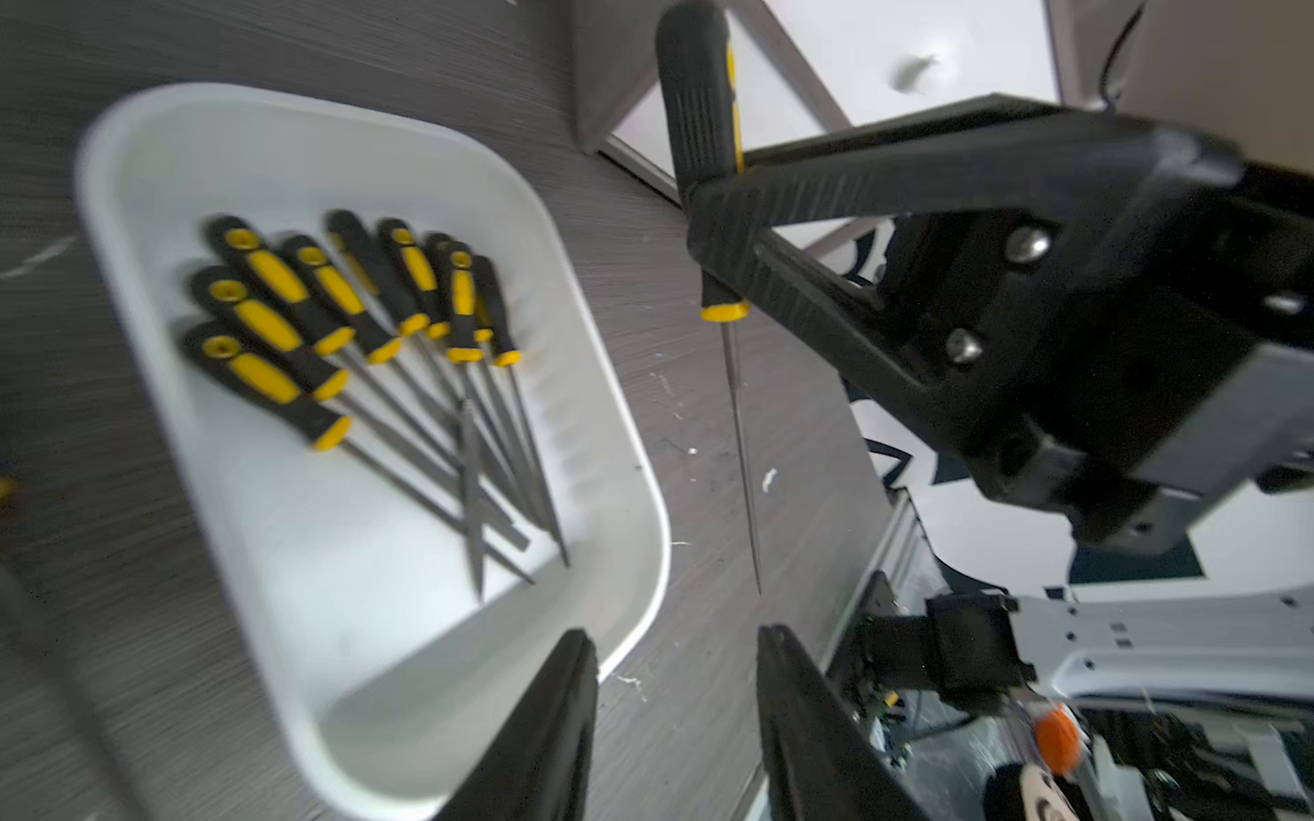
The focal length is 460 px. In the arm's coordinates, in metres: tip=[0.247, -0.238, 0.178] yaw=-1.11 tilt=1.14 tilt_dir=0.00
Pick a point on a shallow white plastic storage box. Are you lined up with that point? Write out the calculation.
Shallow white plastic storage box: pixel (394, 668)
Where the gripper would land, going straight down: (410, 655)
Offset right in the picture: about -0.005 m
Offset up in the picture: about -0.005 m
Picture right, in the arm's axes = (cos(yaw), sin(yaw)) = (cos(-1.11), sin(-1.11)) = (0.445, -0.896)
Picture up, in the arm's axes = (-sin(yaw), cos(yaw)) = (0.896, 0.445)
Move = offset right * picture right + offset up * picture up = -0.005 * (0.445, -0.896) + (-0.005) * (0.896, 0.445) = (-0.007, 0.002) m
Goal = tip + move = (0.247, -0.238) + (-0.007, 0.002) = (0.240, -0.236) m
Length of the move = sqrt((-0.007)^2 + 0.002^2) = 0.007 m
Lined up (within 0.02 m)? 0.007 < 0.02, so yes
